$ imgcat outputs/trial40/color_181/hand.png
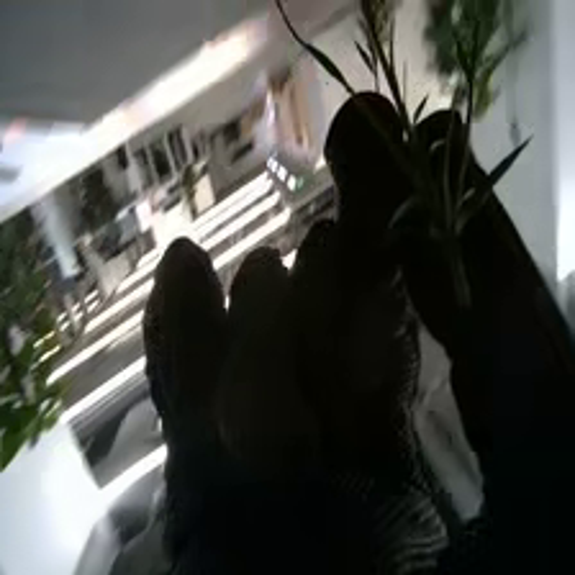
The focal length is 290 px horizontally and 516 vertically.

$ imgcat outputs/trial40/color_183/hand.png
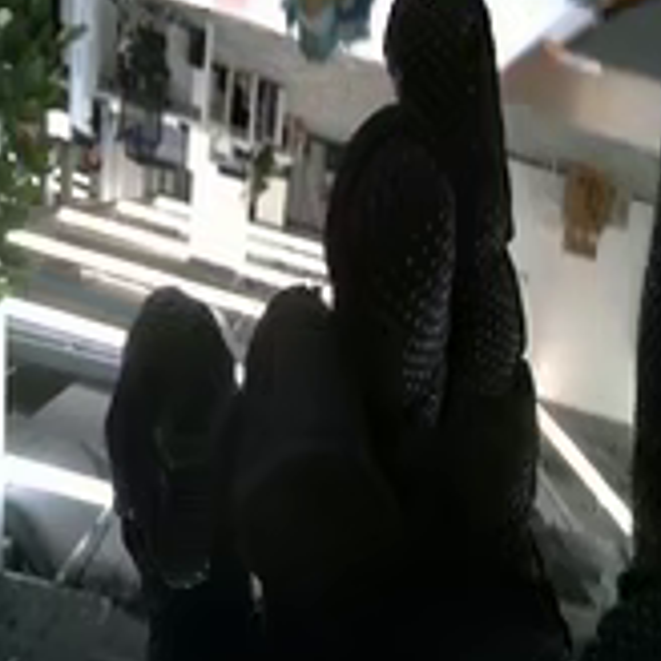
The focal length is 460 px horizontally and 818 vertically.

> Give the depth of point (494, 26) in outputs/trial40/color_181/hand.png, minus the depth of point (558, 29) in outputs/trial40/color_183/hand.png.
7.2 feet
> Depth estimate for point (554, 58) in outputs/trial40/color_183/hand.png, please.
~0.7 feet
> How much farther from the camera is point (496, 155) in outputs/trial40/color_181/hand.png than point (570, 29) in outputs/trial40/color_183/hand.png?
8.4 feet
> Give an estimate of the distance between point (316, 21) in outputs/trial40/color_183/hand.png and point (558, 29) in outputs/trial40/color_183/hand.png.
~0.4 feet
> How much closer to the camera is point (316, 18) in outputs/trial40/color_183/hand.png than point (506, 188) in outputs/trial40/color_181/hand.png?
8.4 feet
